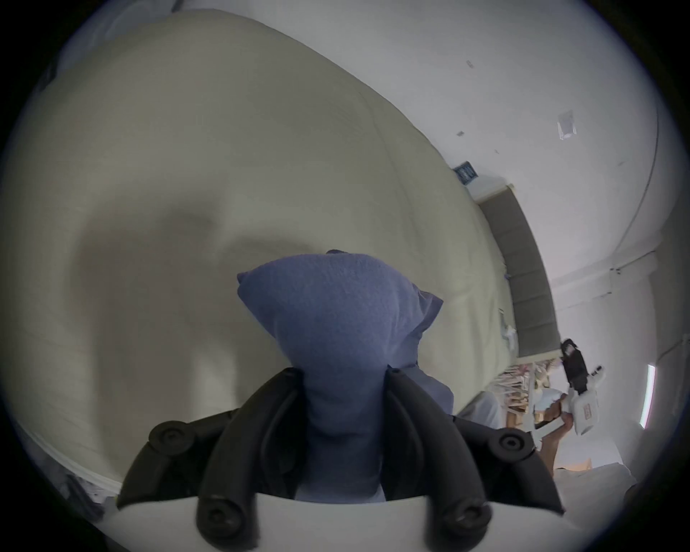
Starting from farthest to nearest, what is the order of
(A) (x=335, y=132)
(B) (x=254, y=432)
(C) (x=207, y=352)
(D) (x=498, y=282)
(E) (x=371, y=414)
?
(D) (x=498, y=282) > (A) (x=335, y=132) > (C) (x=207, y=352) > (E) (x=371, y=414) > (B) (x=254, y=432)

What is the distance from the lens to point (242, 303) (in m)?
0.135

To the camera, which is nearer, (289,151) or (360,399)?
(360,399)

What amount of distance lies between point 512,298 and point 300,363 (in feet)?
4.414

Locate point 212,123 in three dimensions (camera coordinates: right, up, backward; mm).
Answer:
(-140, 161, -142)

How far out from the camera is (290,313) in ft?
0.295

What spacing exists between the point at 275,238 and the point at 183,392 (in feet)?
0.460

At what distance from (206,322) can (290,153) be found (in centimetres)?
19.7

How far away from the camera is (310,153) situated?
223mm

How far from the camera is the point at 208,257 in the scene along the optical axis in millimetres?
126

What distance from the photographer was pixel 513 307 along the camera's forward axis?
0.939 meters

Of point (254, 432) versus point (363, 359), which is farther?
point (363, 359)

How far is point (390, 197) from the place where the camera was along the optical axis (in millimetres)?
317

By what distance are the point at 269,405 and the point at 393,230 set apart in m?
0.274

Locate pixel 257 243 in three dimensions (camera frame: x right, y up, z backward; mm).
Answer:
(-72, 27, -154)

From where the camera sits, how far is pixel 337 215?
223mm

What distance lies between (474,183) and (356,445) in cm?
164.6

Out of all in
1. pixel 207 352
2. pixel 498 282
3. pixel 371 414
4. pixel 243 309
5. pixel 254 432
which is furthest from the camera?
pixel 498 282

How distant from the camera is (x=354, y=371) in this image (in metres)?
0.084

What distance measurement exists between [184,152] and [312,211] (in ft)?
0.468

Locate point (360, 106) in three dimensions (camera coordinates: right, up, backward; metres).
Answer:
(0.040, 0.439, -0.403)

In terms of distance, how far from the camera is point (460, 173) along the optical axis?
1133 mm

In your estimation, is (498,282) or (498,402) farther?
(498,282)
